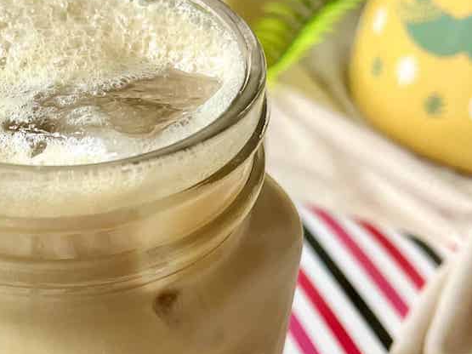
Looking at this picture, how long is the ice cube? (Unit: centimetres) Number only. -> 3.4
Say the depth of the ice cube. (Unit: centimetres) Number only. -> 23.7
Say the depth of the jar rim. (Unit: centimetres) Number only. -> 21.4
